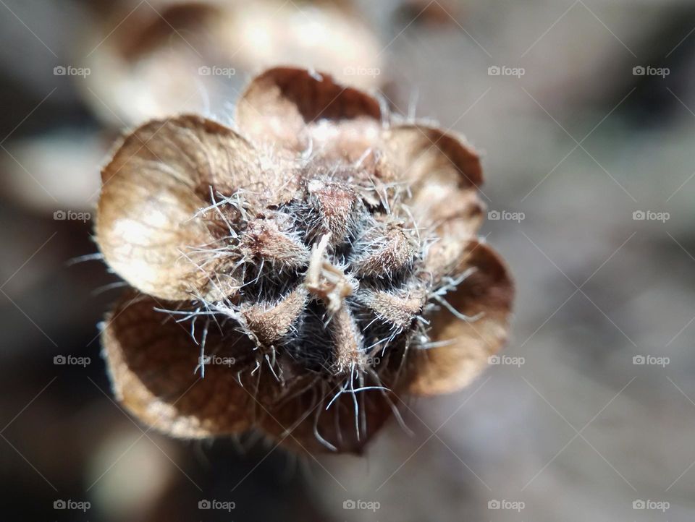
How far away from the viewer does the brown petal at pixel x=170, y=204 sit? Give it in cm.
2.8 cm, roughly.

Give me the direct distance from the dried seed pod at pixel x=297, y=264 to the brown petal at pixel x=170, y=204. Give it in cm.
Close to 0.5 cm.

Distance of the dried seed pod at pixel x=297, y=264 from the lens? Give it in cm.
Somewhere near 2.6 cm.

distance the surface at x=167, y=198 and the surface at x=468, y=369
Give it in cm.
About 1.4 cm.

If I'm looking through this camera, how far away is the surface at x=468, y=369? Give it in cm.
The camera is 3.1 cm from the surface at x=468, y=369.

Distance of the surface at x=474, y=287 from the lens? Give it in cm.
The surface at x=474, y=287 sits about 3.0 cm away.

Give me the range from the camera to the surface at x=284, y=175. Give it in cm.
Estimated at 2.8 cm.

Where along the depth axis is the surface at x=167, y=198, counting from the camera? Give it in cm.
It's roughly 2.8 cm from the lens.

